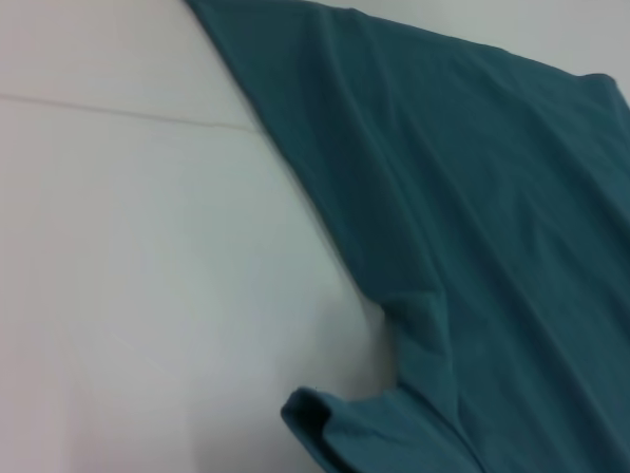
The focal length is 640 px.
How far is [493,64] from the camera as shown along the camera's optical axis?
68.6 cm

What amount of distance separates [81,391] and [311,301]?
132 millimetres

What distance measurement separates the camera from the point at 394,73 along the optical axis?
58.1 centimetres

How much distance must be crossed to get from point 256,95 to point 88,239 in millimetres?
194

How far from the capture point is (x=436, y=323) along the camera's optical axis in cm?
36.1

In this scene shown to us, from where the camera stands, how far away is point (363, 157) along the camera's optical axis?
459 millimetres

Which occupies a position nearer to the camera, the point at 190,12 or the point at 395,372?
the point at 395,372

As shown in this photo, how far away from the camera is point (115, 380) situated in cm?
27.8

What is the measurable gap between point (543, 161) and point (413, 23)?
0.215 m

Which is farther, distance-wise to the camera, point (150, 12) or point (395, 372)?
point (150, 12)

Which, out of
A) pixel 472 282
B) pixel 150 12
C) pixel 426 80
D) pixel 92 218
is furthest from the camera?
pixel 426 80

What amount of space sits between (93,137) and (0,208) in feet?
0.257

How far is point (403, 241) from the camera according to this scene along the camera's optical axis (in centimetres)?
40.6

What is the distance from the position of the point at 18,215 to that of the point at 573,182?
0.452m

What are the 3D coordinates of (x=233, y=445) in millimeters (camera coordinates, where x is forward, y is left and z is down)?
(279, 35, 90)

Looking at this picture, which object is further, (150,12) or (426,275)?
(150,12)

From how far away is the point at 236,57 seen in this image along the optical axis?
49.5cm

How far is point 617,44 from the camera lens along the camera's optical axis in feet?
3.038

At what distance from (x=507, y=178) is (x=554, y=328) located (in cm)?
15.6

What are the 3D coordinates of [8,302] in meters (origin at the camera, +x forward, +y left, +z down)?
(0.283, 0.134, 0.029)

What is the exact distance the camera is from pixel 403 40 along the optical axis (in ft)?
2.081

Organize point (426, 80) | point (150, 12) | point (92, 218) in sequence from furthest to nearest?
point (426, 80) → point (150, 12) → point (92, 218)

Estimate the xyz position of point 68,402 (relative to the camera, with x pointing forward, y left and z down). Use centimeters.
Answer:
(26.3, 10.1, 6.8)
